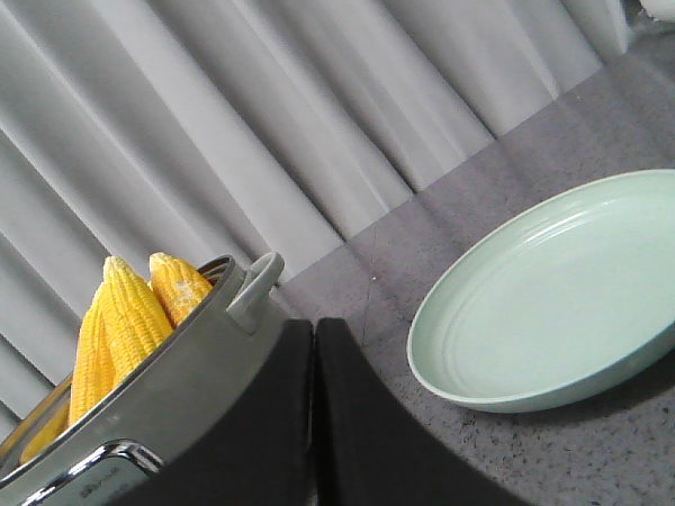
tool tip to the light green plate along axis: 19.2 centimetres.
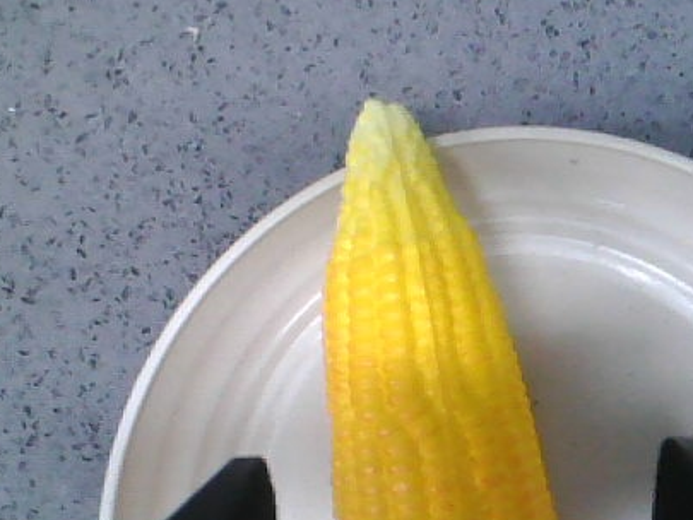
tool tip to the shallow round white plate along axis: 9.9 centimetres.
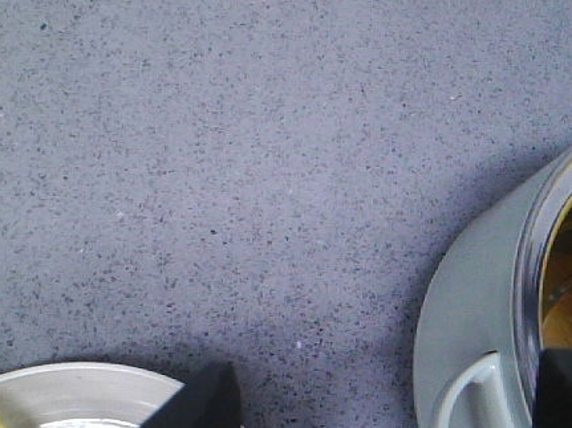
tool tip to the shallow round white plate along axis: 15.1 centimetres.
